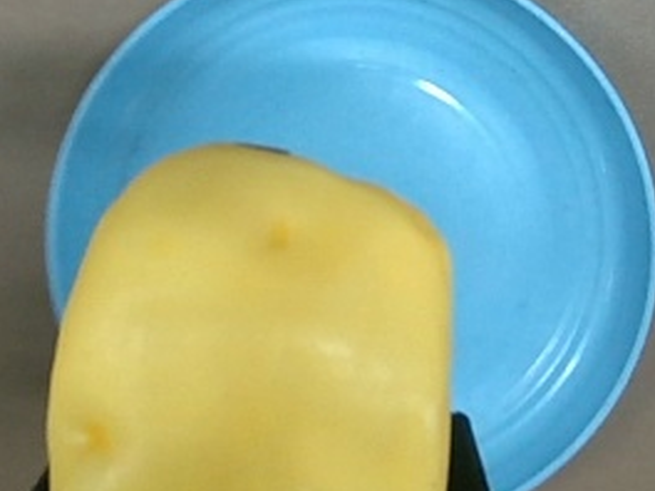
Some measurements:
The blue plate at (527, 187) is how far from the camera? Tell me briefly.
0.315 m, roughly.
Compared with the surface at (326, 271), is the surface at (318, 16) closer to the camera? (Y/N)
N.
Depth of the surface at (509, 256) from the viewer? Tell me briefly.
Maybe 0.321 m.
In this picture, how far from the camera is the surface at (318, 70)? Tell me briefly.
Looks like 0.312 m.
